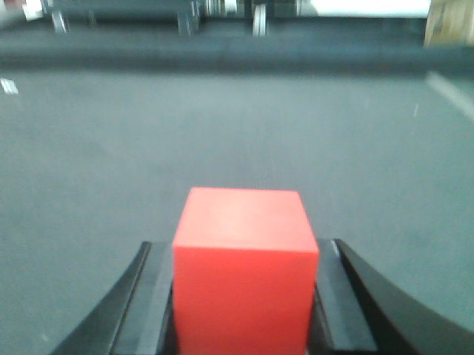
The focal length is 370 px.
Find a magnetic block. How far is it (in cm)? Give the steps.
Position in the image: (244, 255)
Opposite edges: (173, 271), (316, 271)
Size in the image = 316 - 173 = 143 px
Real size ≈ 3.4 cm
Depth = focal length × real size / size in the image = 370 × 3.4 / 143 = 8.8 cm
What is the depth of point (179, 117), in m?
0.71
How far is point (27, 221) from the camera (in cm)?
45.1
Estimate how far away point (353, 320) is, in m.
0.08
